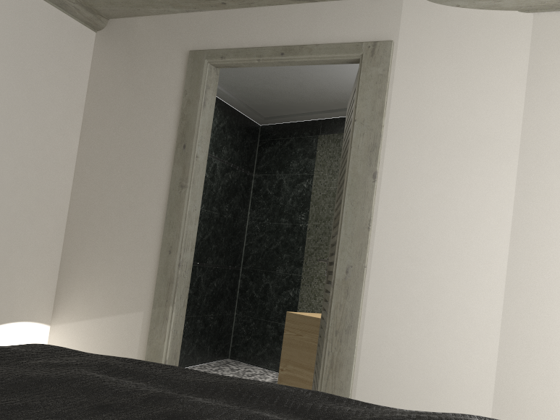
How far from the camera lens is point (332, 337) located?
3567mm

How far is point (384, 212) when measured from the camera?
11.6ft

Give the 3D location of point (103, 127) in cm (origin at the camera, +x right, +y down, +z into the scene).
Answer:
(-125, -59, 477)

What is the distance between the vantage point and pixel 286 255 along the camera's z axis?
23.1 feet

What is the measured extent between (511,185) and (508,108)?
43 cm

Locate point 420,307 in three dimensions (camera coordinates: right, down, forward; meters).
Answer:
(0.77, 0.53, 3.39)

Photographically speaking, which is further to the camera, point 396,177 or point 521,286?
point 396,177

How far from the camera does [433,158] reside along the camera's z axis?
3.47 m

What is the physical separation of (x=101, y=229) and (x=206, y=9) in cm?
169

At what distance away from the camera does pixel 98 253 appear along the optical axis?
4.62 metres

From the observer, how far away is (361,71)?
12.2ft

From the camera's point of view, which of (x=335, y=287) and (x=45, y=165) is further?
(x=45, y=165)

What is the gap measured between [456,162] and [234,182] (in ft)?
13.4

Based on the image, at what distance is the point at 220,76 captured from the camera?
19.9 feet

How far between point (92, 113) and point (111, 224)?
0.87 meters

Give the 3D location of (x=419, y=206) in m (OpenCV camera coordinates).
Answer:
(0.78, -0.02, 3.46)

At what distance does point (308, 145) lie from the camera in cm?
706

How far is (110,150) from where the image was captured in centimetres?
470

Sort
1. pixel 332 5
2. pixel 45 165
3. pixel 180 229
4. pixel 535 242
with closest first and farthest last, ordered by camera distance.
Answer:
pixel 535 242 → pixel 332 5 → pixel 180 229 → pixel 45 165

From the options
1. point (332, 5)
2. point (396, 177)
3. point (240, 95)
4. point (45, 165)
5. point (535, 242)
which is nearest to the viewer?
point (535, 242)

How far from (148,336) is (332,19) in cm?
234

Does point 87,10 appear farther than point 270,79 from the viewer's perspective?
No

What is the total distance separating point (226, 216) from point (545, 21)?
445 cm
